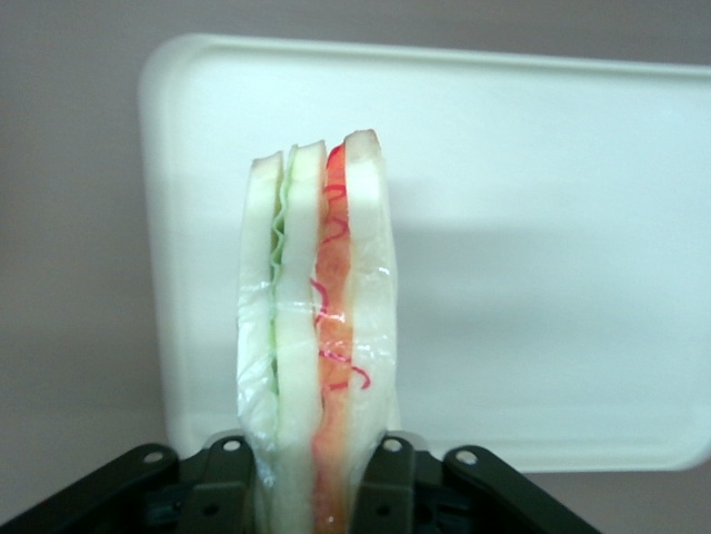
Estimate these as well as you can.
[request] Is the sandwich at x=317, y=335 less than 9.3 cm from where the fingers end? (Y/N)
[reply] Y.
